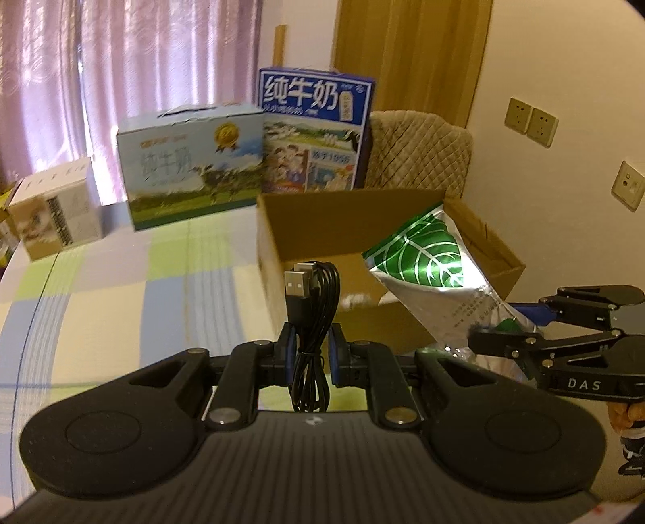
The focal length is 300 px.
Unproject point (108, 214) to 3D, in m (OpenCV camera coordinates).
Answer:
(-0.450, -0.092, 0.542)

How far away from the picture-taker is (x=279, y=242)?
46.0 centimetres

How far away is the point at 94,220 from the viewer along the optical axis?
1.487 ft

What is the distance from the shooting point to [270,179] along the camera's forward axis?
2.114ft

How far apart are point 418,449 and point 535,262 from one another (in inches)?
35.07

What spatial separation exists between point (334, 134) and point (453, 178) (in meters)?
0.492

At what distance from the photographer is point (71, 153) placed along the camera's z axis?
104.0cm

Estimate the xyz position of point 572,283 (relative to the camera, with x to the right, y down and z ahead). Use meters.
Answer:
(0.683, 0.070, 0.576)

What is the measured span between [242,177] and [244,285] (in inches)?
9.16

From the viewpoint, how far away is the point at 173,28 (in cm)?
93.1

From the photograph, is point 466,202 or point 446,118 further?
point 466,202

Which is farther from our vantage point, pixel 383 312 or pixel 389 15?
pixel 389 15

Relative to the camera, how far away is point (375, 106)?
2.226 feet

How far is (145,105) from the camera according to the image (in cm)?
111.4

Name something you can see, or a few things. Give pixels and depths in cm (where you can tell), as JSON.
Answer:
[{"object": "bundled black USB cable", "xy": [313, 323]}, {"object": "pouch", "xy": [427, 258], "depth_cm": 20.1}, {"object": "pale blue milk carton", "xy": [194, 165], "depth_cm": 49.8}, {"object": "tall blue milk carton", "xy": [317, 129], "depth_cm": 55.7}, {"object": "small white box", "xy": [57, 210], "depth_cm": 39.0}]

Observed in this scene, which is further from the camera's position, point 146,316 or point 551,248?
point 551,248

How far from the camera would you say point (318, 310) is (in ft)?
0.486

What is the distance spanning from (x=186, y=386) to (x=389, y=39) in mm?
776
